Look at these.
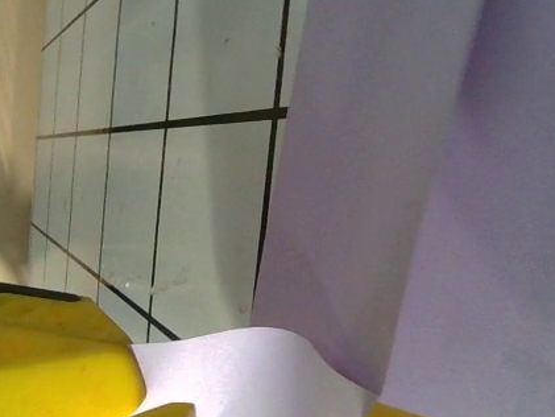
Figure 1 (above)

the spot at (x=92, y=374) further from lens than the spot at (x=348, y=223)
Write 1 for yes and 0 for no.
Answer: 0
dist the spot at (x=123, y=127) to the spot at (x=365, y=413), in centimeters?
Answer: 27.9
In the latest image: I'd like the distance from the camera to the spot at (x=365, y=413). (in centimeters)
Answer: 8.1
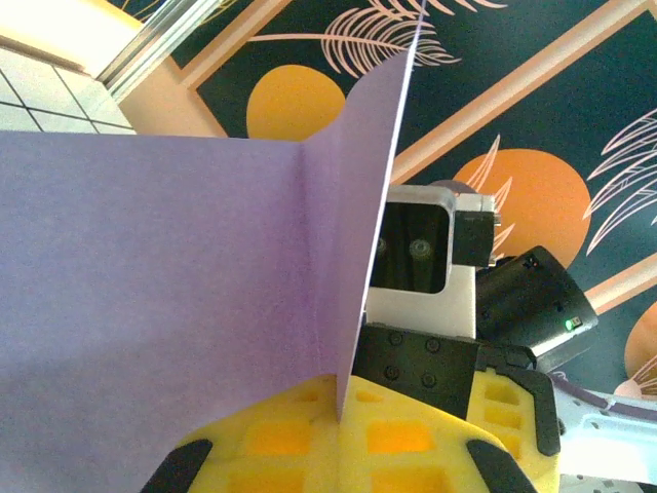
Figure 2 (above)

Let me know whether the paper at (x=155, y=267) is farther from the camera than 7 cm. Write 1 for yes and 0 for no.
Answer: 1
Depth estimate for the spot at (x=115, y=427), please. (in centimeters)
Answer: 13.3
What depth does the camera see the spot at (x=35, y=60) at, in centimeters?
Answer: 56.0
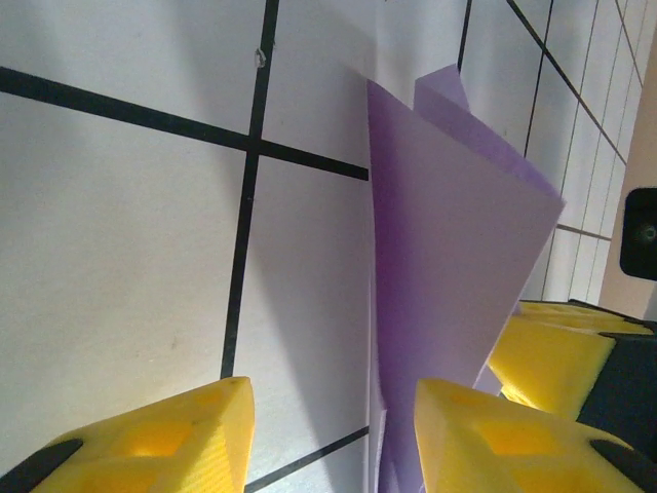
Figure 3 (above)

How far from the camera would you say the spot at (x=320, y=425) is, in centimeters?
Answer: 14.3
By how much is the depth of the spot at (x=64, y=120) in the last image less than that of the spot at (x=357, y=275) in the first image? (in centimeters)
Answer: 6.9
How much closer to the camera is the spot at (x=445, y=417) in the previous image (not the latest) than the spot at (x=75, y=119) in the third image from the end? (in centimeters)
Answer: 36.1
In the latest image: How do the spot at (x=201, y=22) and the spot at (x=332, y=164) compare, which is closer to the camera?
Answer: spot at (x=201, y=22)
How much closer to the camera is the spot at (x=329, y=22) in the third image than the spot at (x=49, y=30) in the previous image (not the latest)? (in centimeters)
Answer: 45.9
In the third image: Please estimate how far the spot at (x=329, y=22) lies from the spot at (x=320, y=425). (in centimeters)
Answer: 13.0
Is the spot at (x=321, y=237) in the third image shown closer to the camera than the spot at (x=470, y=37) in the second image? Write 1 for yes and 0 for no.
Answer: 1
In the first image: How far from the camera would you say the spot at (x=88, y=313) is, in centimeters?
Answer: 13.6
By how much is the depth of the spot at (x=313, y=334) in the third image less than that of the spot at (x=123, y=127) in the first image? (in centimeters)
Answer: 19.1
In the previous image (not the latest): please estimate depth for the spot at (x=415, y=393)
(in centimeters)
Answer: 17.5
